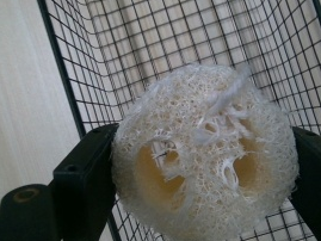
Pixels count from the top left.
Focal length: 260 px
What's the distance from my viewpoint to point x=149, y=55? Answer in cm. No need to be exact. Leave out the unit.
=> 22
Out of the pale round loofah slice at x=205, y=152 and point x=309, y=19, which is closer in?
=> pale round loofah slice at x=205, y=152
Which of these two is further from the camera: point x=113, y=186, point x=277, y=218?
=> point x=277, y=218
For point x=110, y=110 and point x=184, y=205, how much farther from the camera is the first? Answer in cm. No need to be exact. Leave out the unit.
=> 16
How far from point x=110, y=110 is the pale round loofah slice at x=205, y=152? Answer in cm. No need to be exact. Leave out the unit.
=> 17
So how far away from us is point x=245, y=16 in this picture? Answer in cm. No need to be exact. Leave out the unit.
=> 21
